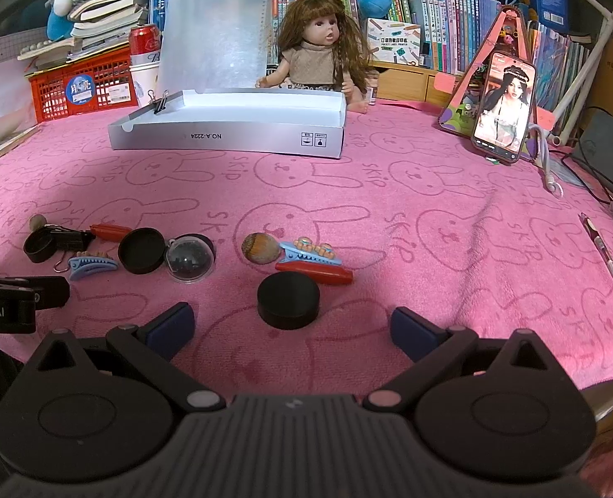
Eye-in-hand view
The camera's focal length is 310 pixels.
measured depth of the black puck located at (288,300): 15.9 cm
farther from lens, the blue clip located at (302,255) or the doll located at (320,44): the doll
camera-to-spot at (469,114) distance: 42.8 cm
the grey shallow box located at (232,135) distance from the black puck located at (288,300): 23.0 cm
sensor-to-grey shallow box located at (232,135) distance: 31.7 cm
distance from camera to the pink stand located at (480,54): 35.6 cm
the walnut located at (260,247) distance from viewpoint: 18.5 cm
